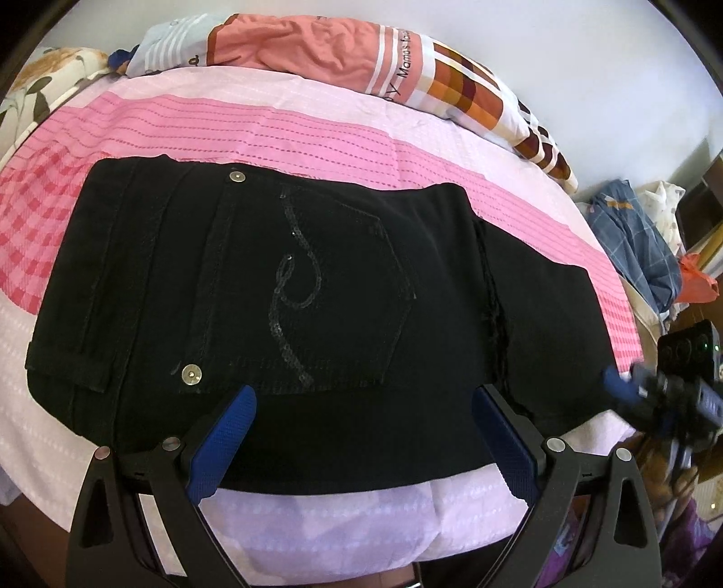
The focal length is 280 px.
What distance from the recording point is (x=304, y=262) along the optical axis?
147 millimetres

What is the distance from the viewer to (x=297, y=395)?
12.4 cm

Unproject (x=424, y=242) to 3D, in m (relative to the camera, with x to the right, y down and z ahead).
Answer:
(0.044, -0.046, 0.195)

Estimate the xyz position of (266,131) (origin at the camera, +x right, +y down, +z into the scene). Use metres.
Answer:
(-0.096, -0.173, 0.226)

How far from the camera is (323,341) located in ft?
0.46

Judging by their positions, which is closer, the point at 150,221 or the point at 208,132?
the point at 150,221

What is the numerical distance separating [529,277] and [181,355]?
28.7cm

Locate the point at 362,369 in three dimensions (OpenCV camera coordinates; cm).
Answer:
(0.0, 3.3, 14.2)

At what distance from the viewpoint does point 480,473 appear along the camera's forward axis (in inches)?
5.78

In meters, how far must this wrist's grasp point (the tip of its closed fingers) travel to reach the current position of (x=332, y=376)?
0.01

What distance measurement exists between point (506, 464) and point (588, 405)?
0.22 metres

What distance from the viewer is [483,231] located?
232 millimetres

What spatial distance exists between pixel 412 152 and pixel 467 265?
0.585 ft

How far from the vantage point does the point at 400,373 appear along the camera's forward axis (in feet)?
0.49

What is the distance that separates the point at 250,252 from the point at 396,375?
101 millimetres

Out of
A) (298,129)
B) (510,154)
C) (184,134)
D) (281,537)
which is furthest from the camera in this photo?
(510,154)

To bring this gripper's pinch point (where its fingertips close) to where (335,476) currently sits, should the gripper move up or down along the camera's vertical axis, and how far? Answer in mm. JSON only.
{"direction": "down", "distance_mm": 47}

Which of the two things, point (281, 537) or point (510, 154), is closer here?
point (281, 537)

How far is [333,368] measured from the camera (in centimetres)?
13.6

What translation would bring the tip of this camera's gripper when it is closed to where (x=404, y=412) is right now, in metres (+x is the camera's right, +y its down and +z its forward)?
(0.023, 0.023, 0.011)

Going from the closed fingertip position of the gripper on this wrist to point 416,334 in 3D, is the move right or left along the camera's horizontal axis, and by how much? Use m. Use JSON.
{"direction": "right", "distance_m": 0.033}

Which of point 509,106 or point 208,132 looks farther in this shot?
point 509,106

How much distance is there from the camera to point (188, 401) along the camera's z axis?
100 mm

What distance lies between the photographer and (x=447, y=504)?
130 millimetres

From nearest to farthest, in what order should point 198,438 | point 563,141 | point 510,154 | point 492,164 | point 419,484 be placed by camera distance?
point 198,438, point 419,484, point 492,164, point 510,154, point 563,141

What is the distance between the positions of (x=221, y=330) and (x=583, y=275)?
41.4 cm

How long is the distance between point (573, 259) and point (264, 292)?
0.46 metres
